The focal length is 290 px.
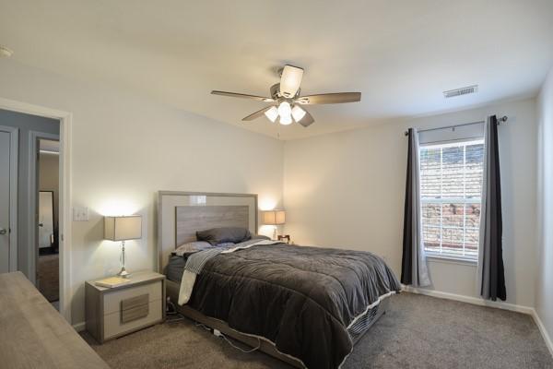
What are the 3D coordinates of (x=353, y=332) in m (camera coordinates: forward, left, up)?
(2.49, -0.67, -1.29)

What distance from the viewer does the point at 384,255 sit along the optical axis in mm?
4355

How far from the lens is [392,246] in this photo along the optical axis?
14.1 feet

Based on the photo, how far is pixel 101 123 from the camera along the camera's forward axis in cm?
306

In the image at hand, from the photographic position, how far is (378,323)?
304 centimetres

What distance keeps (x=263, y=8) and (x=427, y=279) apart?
12.6 ft

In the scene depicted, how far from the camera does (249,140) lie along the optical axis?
4.87 metres

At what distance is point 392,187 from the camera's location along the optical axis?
4336 mm

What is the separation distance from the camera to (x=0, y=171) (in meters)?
3.34

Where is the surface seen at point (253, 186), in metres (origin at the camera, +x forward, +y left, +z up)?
(4.94, 0.39, -0.04)

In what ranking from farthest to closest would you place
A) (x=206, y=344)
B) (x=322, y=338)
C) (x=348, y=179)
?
(x=348, y=179)
(x=206, y=344)
(x=322, y=338)

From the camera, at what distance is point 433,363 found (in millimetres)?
2336

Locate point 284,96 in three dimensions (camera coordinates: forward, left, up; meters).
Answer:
(2.57, -0.07, 0.79)

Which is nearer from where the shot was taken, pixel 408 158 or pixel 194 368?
pixel 194 368

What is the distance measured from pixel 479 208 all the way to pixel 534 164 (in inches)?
29.8

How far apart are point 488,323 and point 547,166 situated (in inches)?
67.6

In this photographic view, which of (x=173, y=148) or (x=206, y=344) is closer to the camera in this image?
(x=206, y=344)

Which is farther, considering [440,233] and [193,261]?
[440,233]

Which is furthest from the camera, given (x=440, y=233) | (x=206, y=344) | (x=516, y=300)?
(x=440, y=233)

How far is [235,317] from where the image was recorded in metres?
2.44

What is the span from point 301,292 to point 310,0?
6.51 ft

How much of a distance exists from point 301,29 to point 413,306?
3366 millimetres

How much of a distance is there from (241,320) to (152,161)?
217cm
